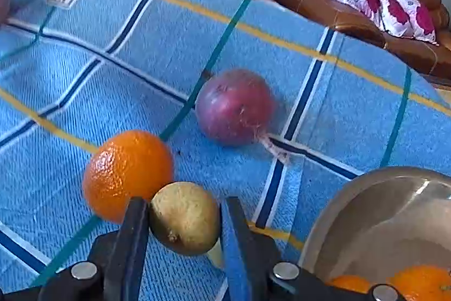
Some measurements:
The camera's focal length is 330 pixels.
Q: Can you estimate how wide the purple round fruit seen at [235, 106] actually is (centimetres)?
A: 5.2 cm.
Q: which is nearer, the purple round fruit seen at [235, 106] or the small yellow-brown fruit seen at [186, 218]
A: The small yellow-brown fruit.
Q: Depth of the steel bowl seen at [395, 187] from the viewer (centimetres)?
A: 17.8 cm.
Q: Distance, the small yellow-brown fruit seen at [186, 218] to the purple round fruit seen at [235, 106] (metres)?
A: 0.106 m.
